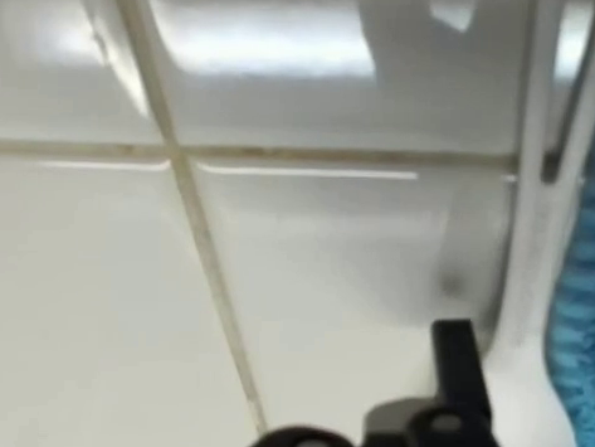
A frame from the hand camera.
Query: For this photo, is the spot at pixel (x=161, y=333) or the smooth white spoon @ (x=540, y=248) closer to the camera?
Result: The smooth white spoon @ (x=540, y=248).
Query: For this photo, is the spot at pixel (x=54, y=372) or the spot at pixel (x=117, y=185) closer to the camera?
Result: The spot at pixel (x=117, y=185).
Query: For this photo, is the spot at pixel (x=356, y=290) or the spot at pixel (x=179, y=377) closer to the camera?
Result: The spot at pixel (x=356, y=290).
